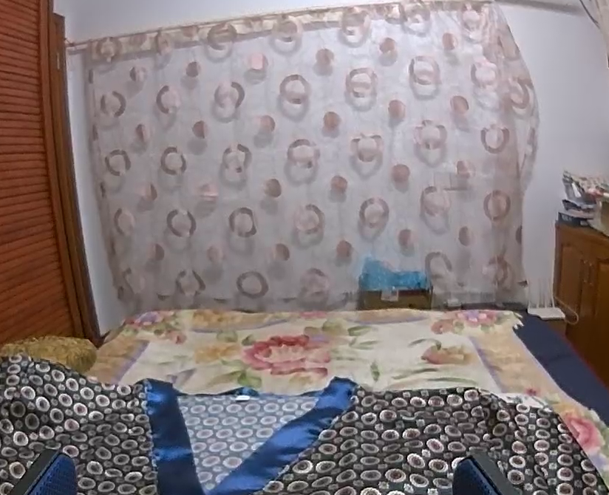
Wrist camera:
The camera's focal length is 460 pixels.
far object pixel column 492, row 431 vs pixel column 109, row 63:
pixel column 109, row 63
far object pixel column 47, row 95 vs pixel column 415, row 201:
pixel column 415, row 201
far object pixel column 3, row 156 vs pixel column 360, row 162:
pixel column 360, row 162
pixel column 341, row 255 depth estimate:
225 cm
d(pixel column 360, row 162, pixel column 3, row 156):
157 cm
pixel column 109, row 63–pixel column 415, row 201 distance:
174 cm
